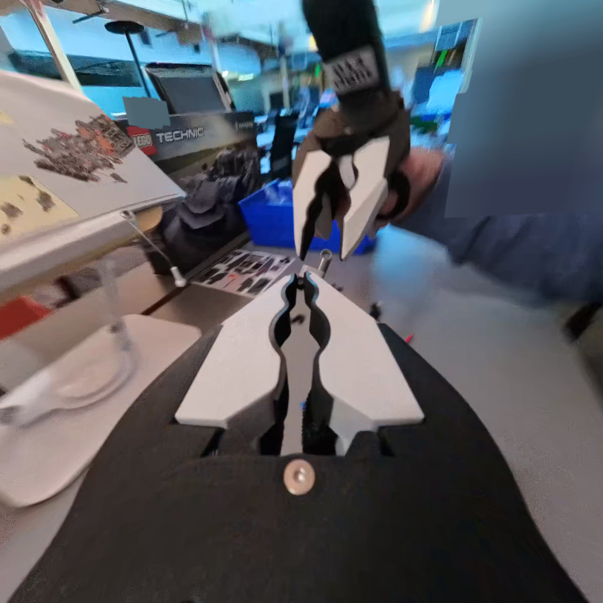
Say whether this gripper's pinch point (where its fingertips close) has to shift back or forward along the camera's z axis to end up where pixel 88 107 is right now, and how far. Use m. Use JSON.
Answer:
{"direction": "forward", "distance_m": 0.176}

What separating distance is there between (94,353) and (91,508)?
388 millimetres

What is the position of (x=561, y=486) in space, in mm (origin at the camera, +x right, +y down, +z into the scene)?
(209, 149, 203)

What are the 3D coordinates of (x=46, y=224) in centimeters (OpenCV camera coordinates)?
(-22.6, -6.8, 22.3)

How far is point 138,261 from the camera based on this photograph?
2197 mm

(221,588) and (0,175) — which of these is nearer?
(221,588)

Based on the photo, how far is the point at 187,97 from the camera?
2.202 feet

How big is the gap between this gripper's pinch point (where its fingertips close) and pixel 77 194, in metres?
0.266

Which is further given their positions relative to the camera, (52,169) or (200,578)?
(52,169)

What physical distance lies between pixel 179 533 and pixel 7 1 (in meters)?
8.218

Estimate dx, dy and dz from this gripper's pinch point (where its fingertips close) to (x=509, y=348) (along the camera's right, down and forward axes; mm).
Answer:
(259, 74, 163)

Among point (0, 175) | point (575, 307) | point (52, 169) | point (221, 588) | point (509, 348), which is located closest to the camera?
point (221, 588)

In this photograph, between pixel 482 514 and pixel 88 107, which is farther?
pixel 88 107

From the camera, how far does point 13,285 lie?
7.67 inches

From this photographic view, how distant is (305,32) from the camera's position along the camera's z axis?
498.4 cm

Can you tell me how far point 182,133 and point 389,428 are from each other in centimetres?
56.9

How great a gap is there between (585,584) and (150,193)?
1.703ft

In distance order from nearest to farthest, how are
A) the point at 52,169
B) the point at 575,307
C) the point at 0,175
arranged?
the point at 0,175 → the point at 52,169 → the point at 575,307

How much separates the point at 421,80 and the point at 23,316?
6215 mm

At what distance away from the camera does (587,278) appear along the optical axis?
27.9 centimetres

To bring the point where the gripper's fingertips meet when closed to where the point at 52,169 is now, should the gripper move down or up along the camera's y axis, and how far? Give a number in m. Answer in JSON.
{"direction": "up", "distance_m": 0.117}

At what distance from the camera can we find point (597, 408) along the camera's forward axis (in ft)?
0.818

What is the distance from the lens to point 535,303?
37.7cm

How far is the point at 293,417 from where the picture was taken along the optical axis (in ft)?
0.864

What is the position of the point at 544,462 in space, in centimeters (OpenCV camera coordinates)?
(20.8, 13.8, 21.7)

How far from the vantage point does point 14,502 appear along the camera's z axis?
0.701ft

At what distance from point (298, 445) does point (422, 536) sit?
0.222 m
